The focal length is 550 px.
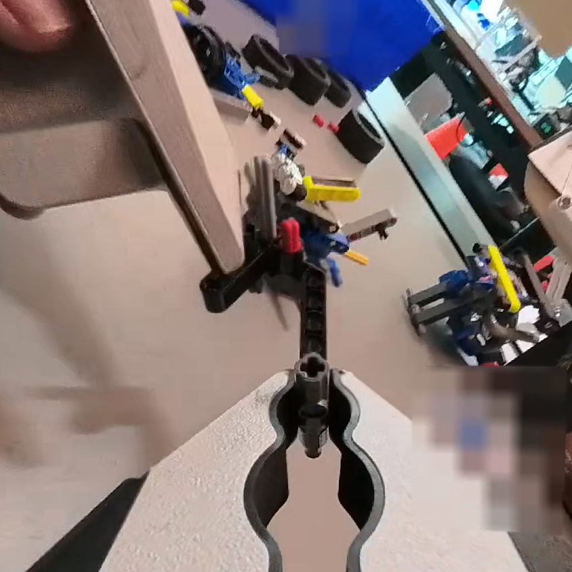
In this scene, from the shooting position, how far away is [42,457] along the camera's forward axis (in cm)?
14.7

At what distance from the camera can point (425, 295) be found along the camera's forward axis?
1.280ft

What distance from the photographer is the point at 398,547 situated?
7.3 centimetres

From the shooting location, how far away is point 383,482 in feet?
0.286

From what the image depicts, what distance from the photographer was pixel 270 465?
9.6 cm

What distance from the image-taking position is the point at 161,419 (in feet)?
0.601
